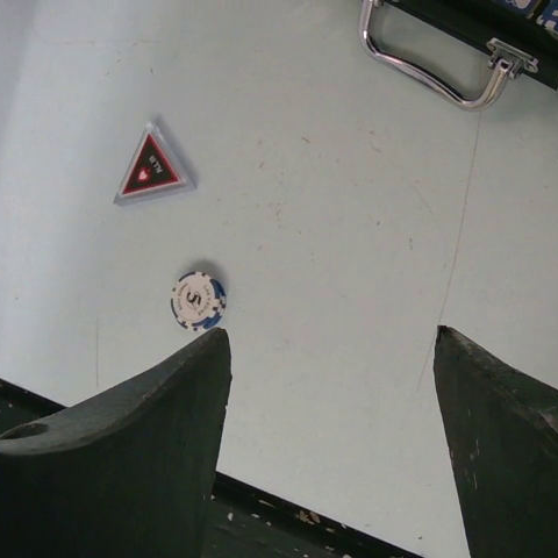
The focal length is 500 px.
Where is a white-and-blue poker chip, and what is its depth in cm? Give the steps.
Pixel: (197, 293)
Edges: (185, 328), (210, 277)
Apparent span = √((210 − 185)² + (328 − 277)²) = 57 px
True span ≈ 4.1 cm
Depth = focal length × true span / apparent span = 500 × 4.1 / 57 = 36.0 cm
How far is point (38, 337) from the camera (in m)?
0.415
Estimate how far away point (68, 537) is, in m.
0.061
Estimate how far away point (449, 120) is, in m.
0.329
